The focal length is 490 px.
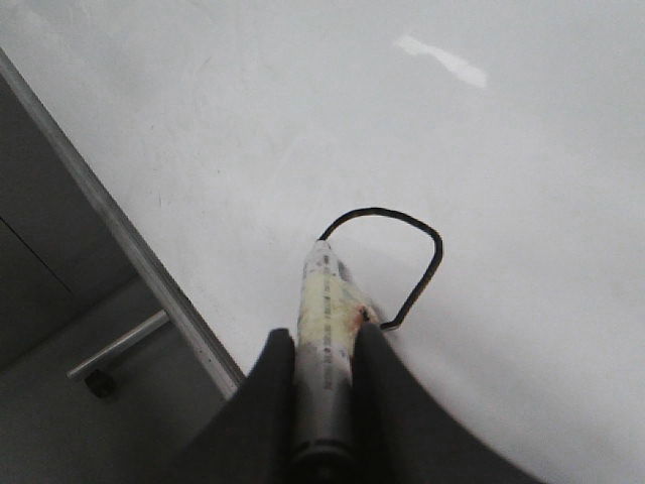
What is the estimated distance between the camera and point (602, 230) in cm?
14.7

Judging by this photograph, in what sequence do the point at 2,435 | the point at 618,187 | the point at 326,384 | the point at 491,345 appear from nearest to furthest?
the point at 326,384
the point at 618,187
the point at 491,345
the point at 2,435

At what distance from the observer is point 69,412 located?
1223mm

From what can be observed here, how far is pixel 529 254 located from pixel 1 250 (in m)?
1.152

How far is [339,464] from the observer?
8.5cm

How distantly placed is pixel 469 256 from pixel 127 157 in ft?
0.828

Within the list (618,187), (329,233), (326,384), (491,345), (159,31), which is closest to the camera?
(326,384)

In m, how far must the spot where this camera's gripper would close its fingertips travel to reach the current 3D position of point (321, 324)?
0.016

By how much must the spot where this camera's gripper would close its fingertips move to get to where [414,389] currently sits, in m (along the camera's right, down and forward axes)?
(0.014, -0.005, -0.032)

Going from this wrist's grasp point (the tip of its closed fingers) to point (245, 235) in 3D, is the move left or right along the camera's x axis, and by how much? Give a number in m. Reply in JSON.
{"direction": "left", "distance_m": 0.043}

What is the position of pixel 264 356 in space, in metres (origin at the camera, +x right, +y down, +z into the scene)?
(-0.012, 0.025, 0.097)

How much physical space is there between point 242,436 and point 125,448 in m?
1.271

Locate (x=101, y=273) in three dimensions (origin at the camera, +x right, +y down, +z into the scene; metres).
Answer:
(-0.569, 0.107, 1.256)

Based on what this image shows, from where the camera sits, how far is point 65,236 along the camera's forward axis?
1112 mm

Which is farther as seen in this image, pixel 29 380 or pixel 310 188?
pixel 29 380

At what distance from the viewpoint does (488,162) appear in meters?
0.168

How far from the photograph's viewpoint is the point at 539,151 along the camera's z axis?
0.157 metres

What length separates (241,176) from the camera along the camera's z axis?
10.03 inches

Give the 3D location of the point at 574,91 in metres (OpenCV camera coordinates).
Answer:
(0.074, -0.042, 0.149)

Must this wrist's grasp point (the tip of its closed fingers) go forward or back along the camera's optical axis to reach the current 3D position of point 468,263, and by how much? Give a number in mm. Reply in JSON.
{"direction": "forward", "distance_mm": 58}

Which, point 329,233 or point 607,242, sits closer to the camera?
point 607,242

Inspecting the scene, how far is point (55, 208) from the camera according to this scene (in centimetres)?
104.3

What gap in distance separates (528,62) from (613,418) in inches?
4.40

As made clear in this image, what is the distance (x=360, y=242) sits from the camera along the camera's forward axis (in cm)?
20.7

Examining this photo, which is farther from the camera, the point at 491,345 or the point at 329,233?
the point at 329,233

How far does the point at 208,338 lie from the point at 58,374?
47.84 inches

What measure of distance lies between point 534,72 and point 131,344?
130.4cm
